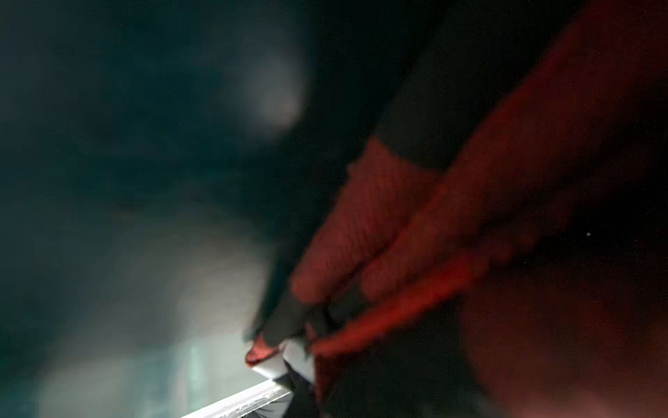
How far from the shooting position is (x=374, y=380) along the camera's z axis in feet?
0.19

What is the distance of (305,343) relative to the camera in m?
0.09

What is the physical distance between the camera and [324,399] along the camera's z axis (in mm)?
65

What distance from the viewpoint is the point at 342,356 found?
0.232 feet

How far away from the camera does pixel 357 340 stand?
0.07 metres

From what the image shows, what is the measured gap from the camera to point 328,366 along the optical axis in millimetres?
72

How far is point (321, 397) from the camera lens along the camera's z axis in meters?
0.07
